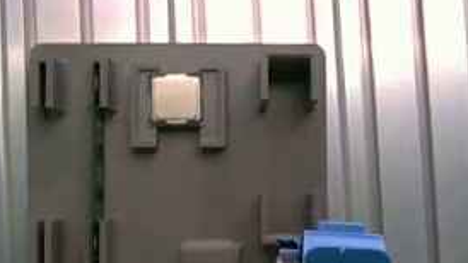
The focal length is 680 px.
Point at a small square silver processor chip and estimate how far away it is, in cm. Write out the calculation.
Position in the image: (178, 91)
Endpoints: (176, 74), (176, 123)
Apparent size = 123 - 74 = 49 px
True size ≈ 3.4 cm
Depth = focal length * true size / apparent size = 680 * 3.4 / 49 = 47.2 cm
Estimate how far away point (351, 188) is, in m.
0.480
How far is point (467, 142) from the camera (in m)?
0.486
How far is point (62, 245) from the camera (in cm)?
45.5
